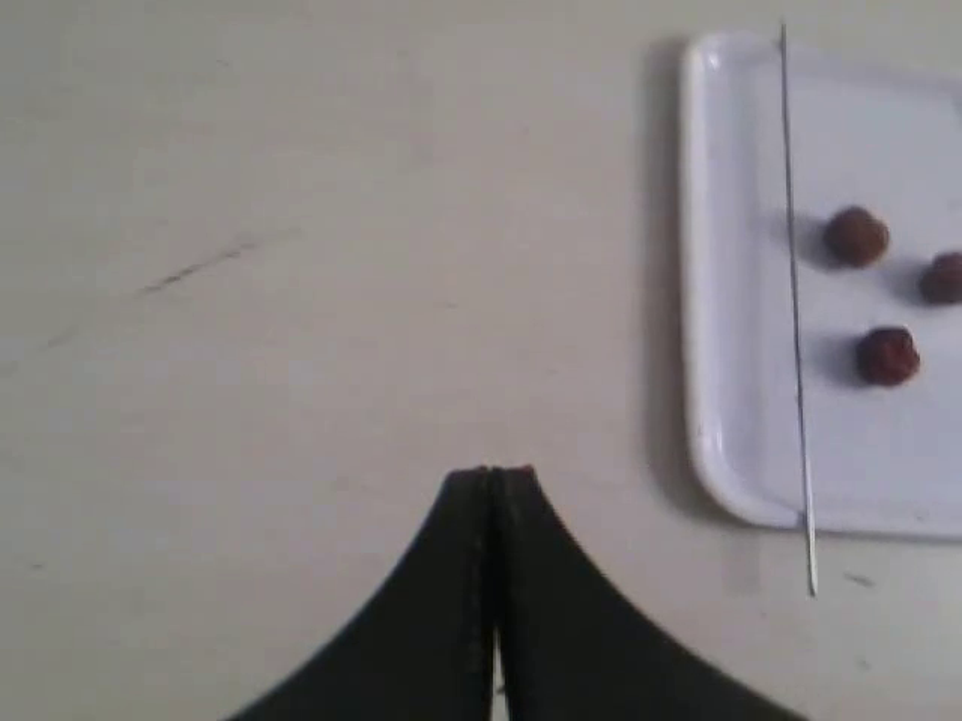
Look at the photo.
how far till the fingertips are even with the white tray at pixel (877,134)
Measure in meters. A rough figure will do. In the gripper's forward direction, the gap from the tips to the white tray at pixel (877,134) measures 0.30 m.
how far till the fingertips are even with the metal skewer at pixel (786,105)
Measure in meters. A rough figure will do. In the gripper's forward direction, the gap from the tips to the metal skewer at pixel (786,105) measures 0.30 m.
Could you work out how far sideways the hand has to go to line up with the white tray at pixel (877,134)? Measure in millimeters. I need to move sideways to line up with the white tray at pixel (877,134), and the move is 208 mm right.
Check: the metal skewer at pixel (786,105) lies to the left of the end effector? No.
